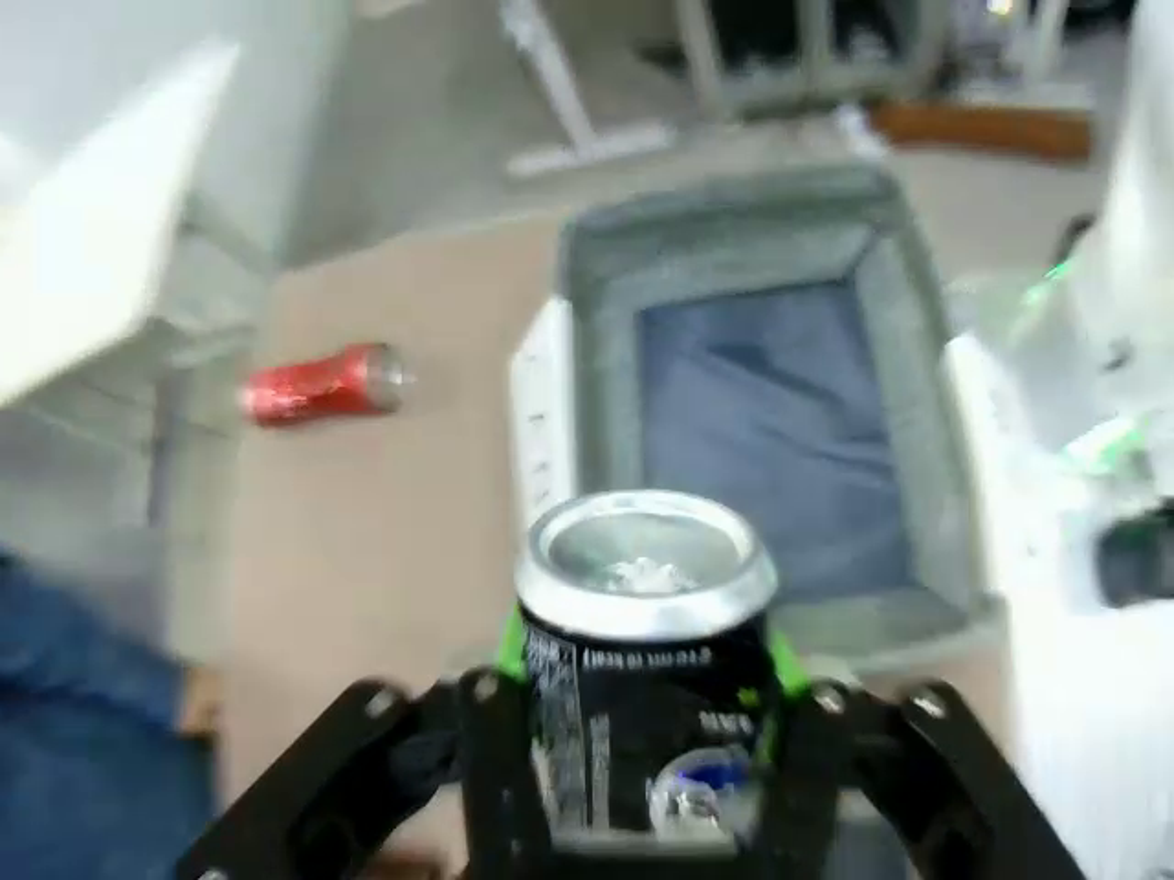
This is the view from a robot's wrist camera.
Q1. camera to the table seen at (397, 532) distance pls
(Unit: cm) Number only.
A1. 47.8

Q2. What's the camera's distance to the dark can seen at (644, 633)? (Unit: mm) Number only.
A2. 115

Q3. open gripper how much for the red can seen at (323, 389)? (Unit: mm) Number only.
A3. 49

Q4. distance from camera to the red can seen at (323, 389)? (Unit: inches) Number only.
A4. 19.3

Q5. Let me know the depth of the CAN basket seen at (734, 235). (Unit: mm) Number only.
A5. 423

